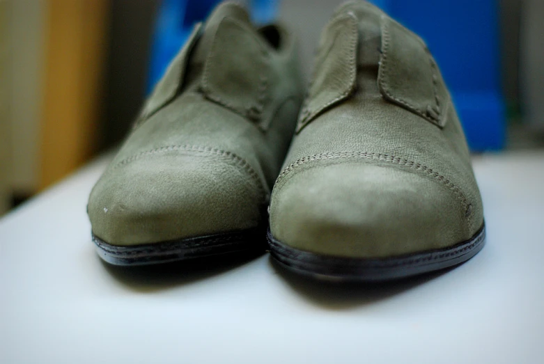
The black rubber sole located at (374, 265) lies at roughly 32.8cm from the camera.
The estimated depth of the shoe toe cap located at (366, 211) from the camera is 32.9cm.
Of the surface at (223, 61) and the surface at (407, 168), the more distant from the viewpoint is the surface at (223, 61).
